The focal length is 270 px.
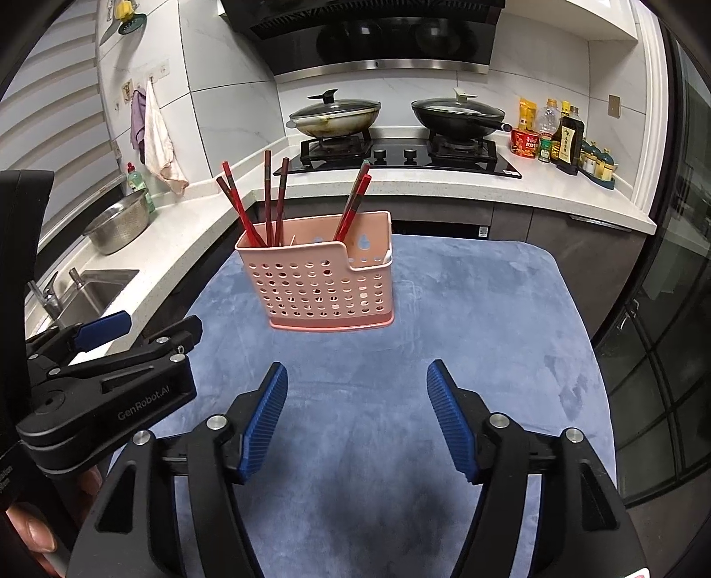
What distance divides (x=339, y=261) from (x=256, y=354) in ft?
0.61

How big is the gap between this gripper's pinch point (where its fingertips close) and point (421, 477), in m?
0.20

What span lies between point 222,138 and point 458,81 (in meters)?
0.95

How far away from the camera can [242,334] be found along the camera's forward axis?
406mm

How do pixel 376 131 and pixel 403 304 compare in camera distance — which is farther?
pixel 376 131

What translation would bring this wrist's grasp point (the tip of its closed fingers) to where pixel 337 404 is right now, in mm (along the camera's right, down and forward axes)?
(-24, 90, 183)

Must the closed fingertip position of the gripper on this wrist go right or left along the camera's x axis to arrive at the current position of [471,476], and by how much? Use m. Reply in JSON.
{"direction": "right", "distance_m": 0.031}

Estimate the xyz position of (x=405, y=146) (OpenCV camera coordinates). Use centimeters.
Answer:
(18.2, -57.4, 91.0)

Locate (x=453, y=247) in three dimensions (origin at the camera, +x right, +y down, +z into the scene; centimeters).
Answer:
(18.6, -10.0, 50.5)

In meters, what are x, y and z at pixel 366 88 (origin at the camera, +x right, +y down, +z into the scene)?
(0.039, -0.899, 0.928)

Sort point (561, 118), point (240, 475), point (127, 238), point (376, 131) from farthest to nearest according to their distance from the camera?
point (376, 131) → point (561, 118) → point (127, 238) → point (240, 475)

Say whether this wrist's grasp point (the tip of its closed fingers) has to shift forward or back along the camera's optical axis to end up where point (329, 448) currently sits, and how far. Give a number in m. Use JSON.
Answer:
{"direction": "forward", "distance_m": 0.144}

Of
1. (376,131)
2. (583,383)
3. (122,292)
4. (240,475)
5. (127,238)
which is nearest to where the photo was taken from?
(240,475)

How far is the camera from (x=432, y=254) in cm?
49.3

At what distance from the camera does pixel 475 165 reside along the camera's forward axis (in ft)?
2.33

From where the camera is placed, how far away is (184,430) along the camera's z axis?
11.43 inches

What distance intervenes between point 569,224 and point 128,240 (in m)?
1.32

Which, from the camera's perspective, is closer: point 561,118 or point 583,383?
point 583,383

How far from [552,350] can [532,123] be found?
1078 millimetres

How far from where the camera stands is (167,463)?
5.9 cm

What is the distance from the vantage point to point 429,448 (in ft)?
0.85

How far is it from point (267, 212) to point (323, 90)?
1020 millimetres

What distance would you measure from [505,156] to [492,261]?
0.66 meters

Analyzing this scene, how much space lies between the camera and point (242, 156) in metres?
0.85

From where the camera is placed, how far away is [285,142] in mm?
1113

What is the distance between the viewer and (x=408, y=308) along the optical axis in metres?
0.41

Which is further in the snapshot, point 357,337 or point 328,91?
point 328,91
